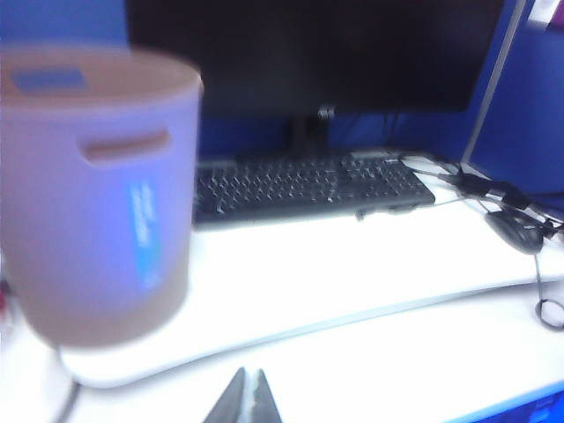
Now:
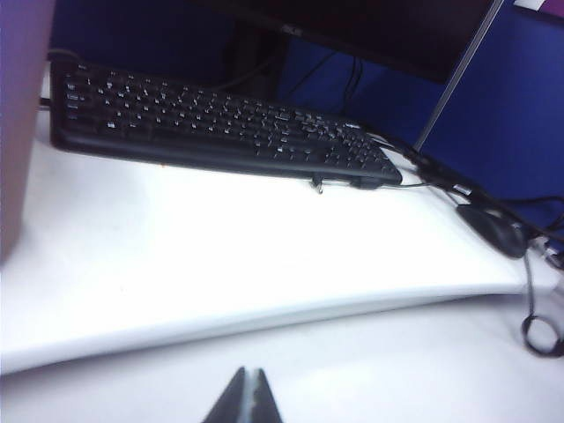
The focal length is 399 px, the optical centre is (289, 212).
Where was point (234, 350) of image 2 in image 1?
[310, 342]
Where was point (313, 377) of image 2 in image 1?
[361, 355]
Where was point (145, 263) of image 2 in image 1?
[252, 296]
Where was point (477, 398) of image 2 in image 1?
[486, 363]
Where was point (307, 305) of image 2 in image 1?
[351, 310]
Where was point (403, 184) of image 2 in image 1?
[436, 203]
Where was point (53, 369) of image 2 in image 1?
[215, 359]
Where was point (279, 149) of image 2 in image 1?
[329, 198]
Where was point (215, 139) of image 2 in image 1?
[284, 202]
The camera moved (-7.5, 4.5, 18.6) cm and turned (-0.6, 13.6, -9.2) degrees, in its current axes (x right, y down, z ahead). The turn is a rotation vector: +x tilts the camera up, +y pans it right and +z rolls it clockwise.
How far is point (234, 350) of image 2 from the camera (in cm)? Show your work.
In image 1: (310, 342)
Lens distortion: small
Corrected for the turn = (310, 342) rotated by (0.6, -13.6, 9.2) degrees = (194, 334)
Disparity in x = 194 - 234 = -40 px
Pixels from centre = 194 - 289 = -95 px
Depth = (focal length × move right - pixels from centre × move ahead) / disparity = (399 × (-7.5) - (-95) × 18.6) / (-40) = (-2992.5 - (-1767)) / (-40) = -1225.5 / (-40) = 30.6 cm
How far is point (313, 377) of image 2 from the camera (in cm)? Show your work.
In image 1: (361, 355)
Lens distortion: small
Corrected for the turn = (361, 355) rotated by (0.6, -13.6, 9.2) degrees = (243, 351)
Disparity in x = 243 - 313 = -70 px
Pixels from centre = 243 - 289 = -46 px
Depth = (focal length × move right - pixels from centre × move ahead) / disparity = (399 × (-7.5) - (-46) × 18.6) / (-70) = (-2992.5 - (-855.6)) / (-70) = -2136.9 / (-70) = 30.5 cm
